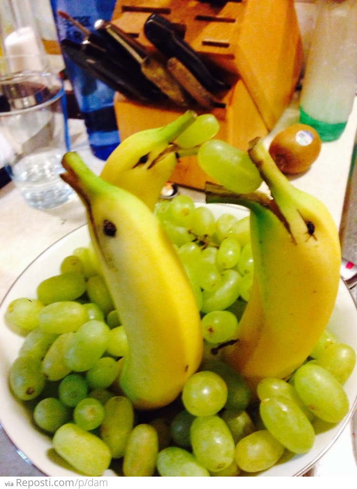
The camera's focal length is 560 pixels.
<question>Now determine: the knife handle @ (181, 51) or the banana @ (141, 289), which is farther from the camera? Answer in JSON.</question>
<answer>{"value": "knife handle"}</answer>
<question>How far away does the knife @ (106, 70) sit from the point where this was shot in mm? Answer in JSON.</question>
<answer>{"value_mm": 505}</answer>
<question>Distance of the banana @ (141, 289) relative to the knife @ (106, 70) in mm? Answer in JSON.</question>
<answer>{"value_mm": 297}</answer>
<question>What distance is the banana stem @ (268, 169) from the camera at in mm? Answer in JSON.</question>
<answer>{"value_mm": 263}</answer>
<question>Seen from the camera, which is farther off, the point at (130, 15) or the point at (87, 91)? Answer in JSON.</question>
<answer>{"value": "point at (87, 91)"}</answer>
<question>What distance separates the point at (37, 271) from the camera in mm? Answer in JSON.</question>
<answer>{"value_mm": 408}</answer>
<question>What's the depth to the point at (57, 286) in mm? Answer in JSON.</question>
<answer>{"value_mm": 373}</answer>
